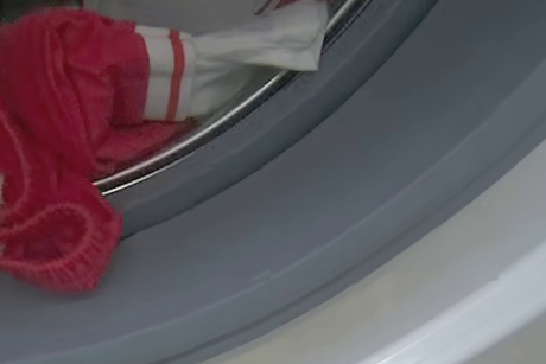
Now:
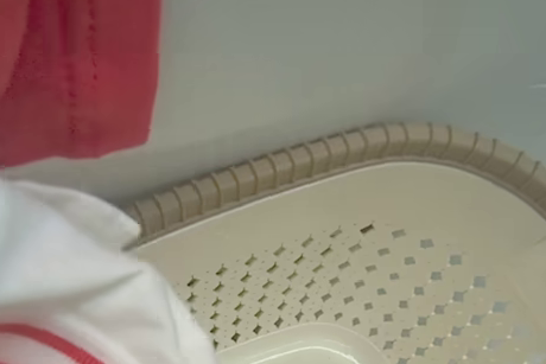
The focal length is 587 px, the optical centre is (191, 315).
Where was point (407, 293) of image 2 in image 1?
out of view
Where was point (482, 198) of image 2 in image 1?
out of view
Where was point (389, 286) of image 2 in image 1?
out of view
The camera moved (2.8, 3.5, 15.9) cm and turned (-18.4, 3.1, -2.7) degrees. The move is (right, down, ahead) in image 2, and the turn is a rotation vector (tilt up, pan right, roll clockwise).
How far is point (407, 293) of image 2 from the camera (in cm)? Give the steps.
Match in image 1: out of view, so can't triangulate
Depth ≈ 21.1 cm
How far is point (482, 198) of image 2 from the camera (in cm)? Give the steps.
Match in image 1: out of view, so can't triangulate
Depth ≈ 16.4 cm
